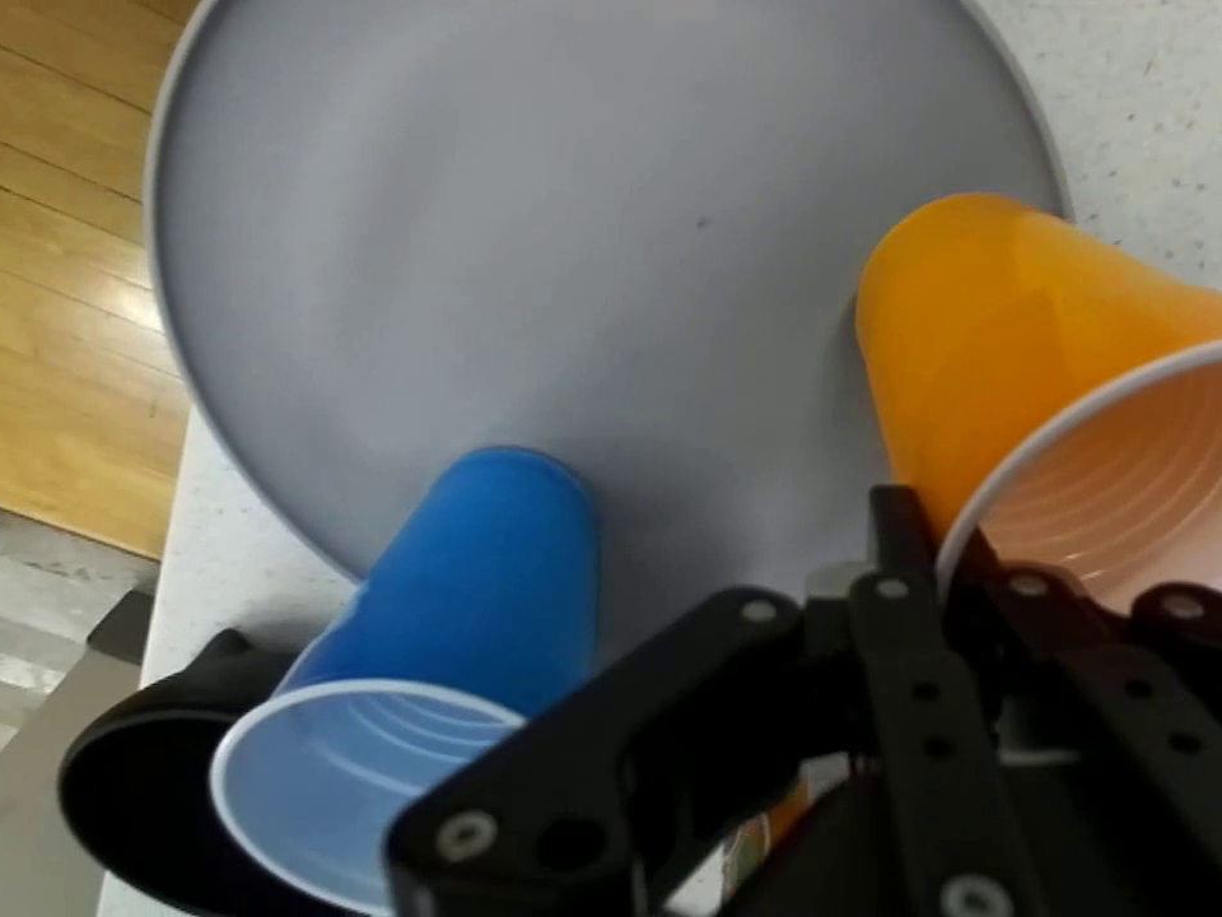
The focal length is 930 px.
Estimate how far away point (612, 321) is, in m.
0.284
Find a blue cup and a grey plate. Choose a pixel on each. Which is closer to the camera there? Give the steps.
Blue cup: pixel (456, 647), depth ~ 21.0 cm
Grey plate: pixel (523, 212), depth ~ 26.7 cm
Comparison: 21.0 < 26.7
Closer to the camera: blue cup
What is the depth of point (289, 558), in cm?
34.1
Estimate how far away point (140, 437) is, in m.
1.362
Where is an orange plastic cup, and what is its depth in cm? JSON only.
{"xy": [1162, 437], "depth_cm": 19.7}
